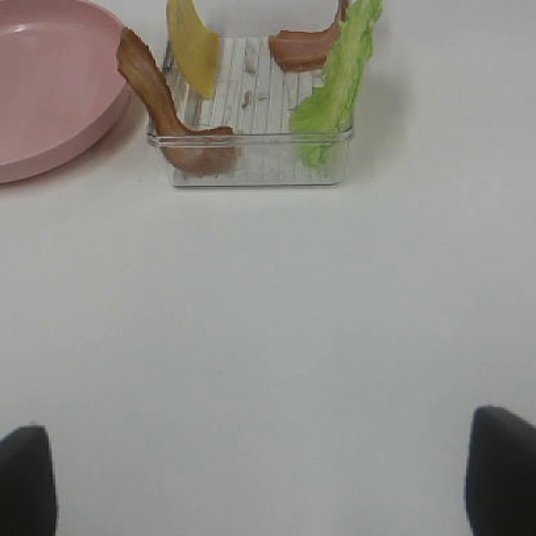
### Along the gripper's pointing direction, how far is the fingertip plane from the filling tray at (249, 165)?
12.8 in more.

